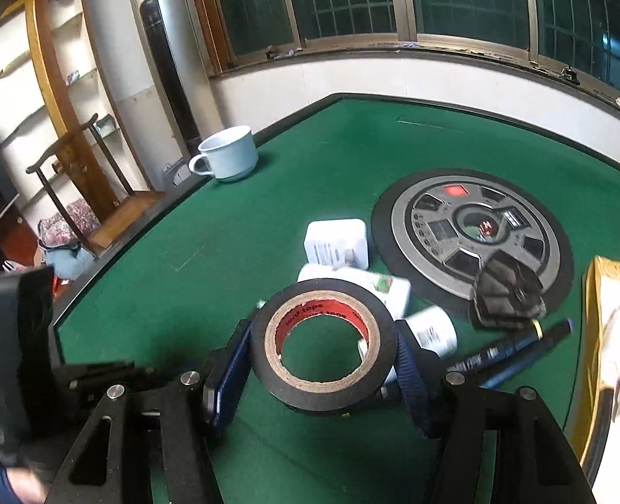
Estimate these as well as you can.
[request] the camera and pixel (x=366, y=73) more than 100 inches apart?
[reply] no
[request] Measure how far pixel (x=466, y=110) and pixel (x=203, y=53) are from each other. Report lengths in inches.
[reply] 66.7 inches
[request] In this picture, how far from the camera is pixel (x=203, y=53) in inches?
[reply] 51.9 inches
